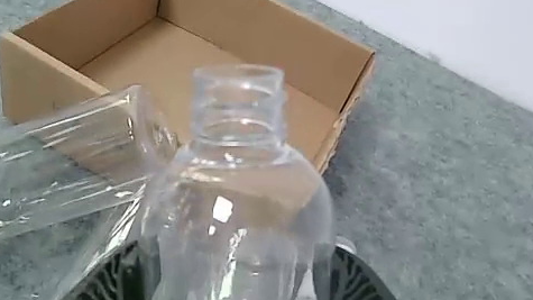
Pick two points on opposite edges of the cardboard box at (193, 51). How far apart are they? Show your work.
Physical size ≈ 21.6 cm
Endpoints: (23, 25), (364, 79)
Size in pixels = √((364 − 23)² + (79 − 25)²) = 345 px
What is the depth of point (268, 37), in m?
0.380
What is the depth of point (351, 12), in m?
0.513
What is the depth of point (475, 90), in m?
0.442
